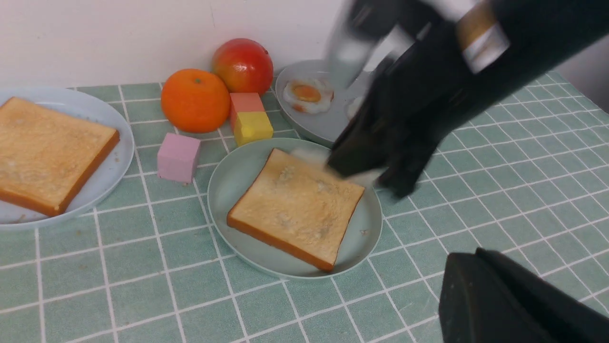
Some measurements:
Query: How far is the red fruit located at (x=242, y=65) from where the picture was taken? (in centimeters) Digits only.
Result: 51.5
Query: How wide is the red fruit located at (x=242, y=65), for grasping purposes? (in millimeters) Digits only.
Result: 76
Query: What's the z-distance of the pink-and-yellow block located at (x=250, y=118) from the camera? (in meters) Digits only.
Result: 0.492
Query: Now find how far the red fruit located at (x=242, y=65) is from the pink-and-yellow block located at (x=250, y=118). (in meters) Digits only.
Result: 0.071
